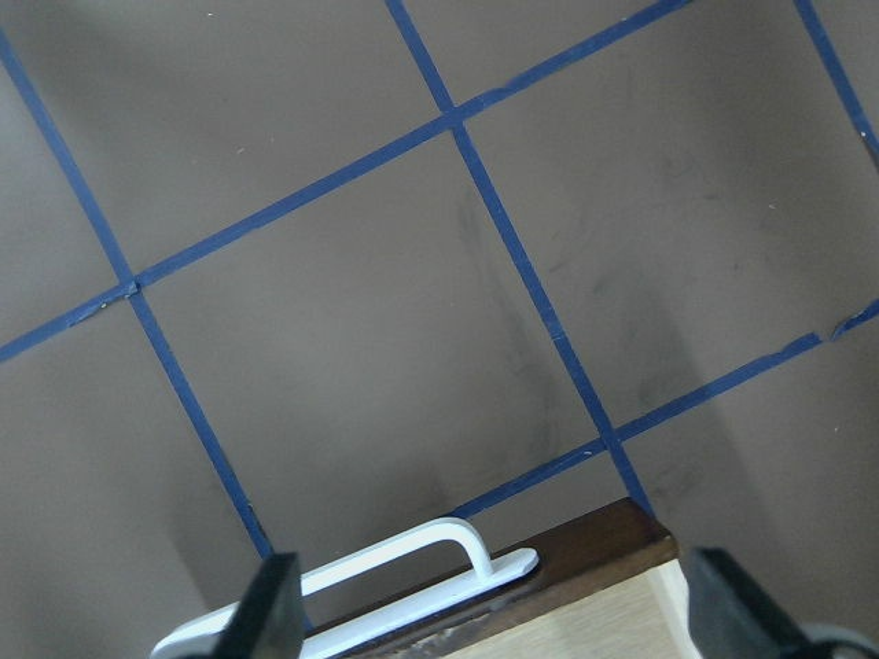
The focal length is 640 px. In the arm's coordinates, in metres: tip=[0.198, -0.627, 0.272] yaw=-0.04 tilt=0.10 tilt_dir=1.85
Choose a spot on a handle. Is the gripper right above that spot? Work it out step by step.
Handle: at (379, 553)
Where the gripper would land: (475, 416)
Error right in the picture: about -0.047 m
Error up in the picture: about -0.044 m
Picture right, in the arm's axes = (cos(yaw), sin(yaw)) = (cos(-0.04), sin(-0.04)) = (0.999, -0.040)
Picture up, in the arm's axes = (-sin(yaw), cos(yaw)) = (0.040, 0.999)
Move = error right * picture right + error up * picture up = -0.047 * (0.999, -0.040) + (-0.044) * (0.040, 0.999) = (-0.049, -0.042) m
Goal = tip + move = (0.198, -0.627) + (-0.049, -0.042) = (0.149, -0.669) m
Length of the move = sqrt((-0.049)^2 + (-0.042)^2) = 0.065 m
Lined up (within 0.02 m)? 0.065 >= 0.02, so no
